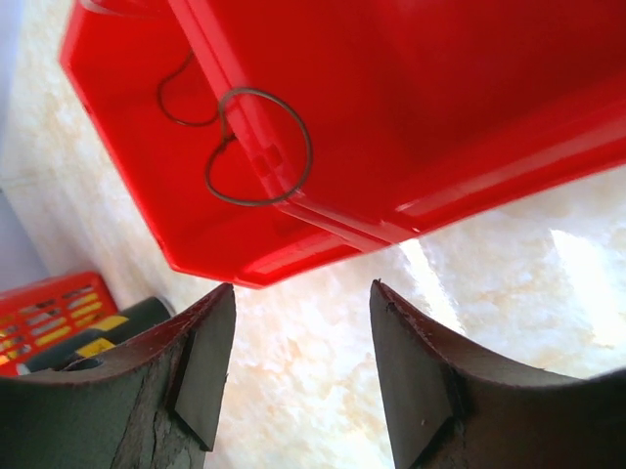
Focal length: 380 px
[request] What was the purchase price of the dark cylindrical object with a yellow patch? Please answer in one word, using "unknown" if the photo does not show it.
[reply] Unknown
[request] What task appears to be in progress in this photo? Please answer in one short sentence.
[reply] The gripper appears to be approaching a thin, dark looped strand draped over the edge of a red tray.
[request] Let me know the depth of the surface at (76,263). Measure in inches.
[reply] Approximately 24.8 inches.
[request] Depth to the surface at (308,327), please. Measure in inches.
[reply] Approximately 11.7 inches.
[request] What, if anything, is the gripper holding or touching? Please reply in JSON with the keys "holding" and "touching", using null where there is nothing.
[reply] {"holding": null, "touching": null}
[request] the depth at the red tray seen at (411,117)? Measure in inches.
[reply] Approximately 7.1 inches.
